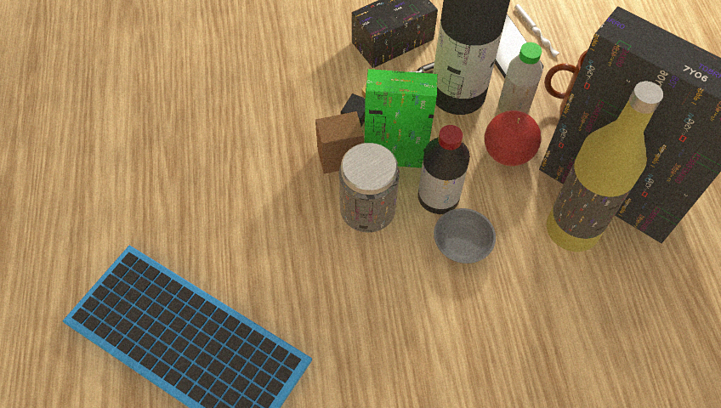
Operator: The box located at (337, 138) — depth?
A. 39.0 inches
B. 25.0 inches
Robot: A
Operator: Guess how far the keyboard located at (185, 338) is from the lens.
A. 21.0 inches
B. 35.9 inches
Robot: B
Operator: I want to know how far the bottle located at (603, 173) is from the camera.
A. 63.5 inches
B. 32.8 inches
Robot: B
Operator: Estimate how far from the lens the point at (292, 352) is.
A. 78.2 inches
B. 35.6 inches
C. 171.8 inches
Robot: B
